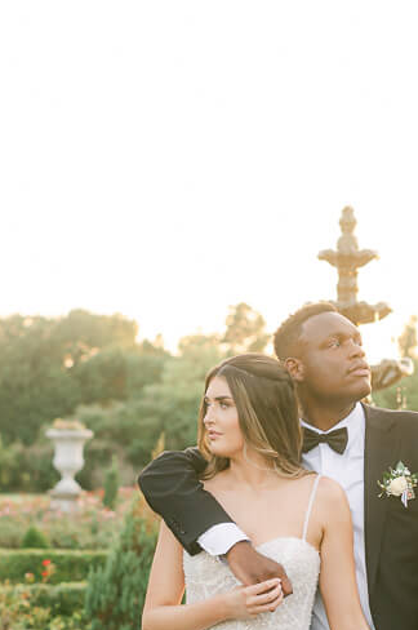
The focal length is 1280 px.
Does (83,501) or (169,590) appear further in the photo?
(83,501)

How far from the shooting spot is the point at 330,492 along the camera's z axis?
316 cm

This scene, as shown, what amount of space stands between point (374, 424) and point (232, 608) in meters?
0.67

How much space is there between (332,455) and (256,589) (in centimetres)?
57

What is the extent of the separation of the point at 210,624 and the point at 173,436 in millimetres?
44453

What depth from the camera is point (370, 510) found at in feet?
10.7

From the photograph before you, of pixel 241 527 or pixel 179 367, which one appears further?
pixel 179 367

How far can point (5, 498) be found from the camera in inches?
932

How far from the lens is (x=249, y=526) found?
3.15 meters

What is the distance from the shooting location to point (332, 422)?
11.2 ft

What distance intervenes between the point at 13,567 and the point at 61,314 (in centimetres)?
4158

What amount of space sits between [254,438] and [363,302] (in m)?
5.81

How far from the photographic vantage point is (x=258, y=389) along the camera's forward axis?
3.15 metres

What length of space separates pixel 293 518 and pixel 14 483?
45550 millimetres

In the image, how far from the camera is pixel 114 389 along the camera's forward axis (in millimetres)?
55032

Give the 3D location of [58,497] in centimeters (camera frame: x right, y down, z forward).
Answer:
(-290, 352, 2457)

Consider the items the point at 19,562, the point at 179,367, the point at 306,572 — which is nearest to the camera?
the point at 306,572

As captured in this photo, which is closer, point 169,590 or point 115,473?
point 169,590

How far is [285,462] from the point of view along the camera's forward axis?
124 inches

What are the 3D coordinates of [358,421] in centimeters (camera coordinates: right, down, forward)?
(40, 28, 340)

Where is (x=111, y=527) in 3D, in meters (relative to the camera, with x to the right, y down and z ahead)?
(-1.50, 3.25, 19.43)

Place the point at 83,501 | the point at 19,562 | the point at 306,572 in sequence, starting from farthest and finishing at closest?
the point at 83,501 > the point at 19,562 > the point at 306,572

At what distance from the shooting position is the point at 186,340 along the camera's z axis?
194 ft
